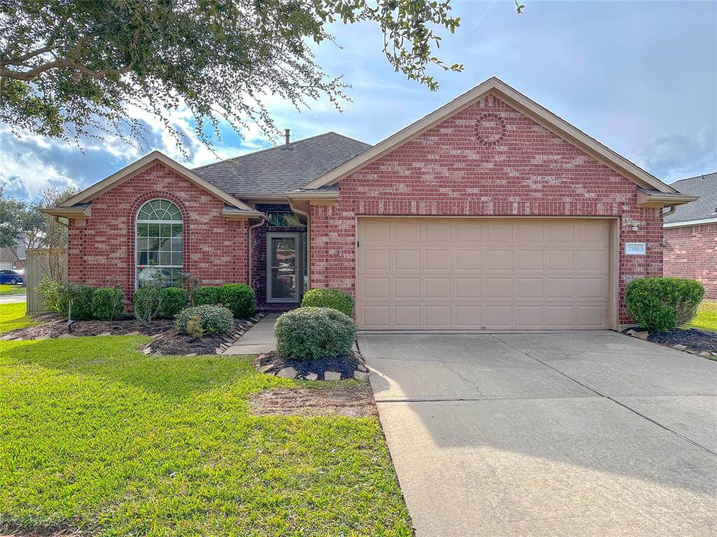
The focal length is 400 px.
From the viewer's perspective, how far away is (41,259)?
12.3 meters

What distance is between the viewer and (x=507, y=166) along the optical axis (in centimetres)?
866

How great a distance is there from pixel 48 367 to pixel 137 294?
4.01 meters

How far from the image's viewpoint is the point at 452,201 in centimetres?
866

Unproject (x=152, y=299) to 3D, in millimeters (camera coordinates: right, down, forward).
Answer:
(-4889, 739, 9578)

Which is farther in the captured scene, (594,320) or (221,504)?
(594,320)

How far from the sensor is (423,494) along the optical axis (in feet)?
9.14

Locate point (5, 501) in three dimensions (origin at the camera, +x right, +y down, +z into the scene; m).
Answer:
(-2.31, 1.53, 2.64)

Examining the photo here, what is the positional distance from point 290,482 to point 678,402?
446cm

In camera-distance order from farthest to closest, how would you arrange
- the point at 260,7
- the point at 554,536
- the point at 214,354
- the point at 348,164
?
the point at 348,164 → the point at 214,354 → the point at 260,7 → the point at 554,536

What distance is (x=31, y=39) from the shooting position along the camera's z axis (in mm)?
4988

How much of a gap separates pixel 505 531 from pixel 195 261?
9922 millimetres

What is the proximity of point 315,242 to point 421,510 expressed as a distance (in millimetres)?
6454

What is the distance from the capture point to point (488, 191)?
28.4 ft

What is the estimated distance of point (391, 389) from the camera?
4996mm

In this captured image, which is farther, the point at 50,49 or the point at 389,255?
the point at 389,255

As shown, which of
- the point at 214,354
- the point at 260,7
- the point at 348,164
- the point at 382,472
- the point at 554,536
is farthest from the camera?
the point at 348,164

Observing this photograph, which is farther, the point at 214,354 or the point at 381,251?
the point at 381,251

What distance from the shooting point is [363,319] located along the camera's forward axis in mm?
8828

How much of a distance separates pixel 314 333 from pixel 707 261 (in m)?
17.2

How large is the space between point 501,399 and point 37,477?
14.2ft

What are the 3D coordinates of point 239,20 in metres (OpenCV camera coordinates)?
(-1.56, -3.25, 5.29)

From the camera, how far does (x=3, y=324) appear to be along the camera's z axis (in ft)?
32.9
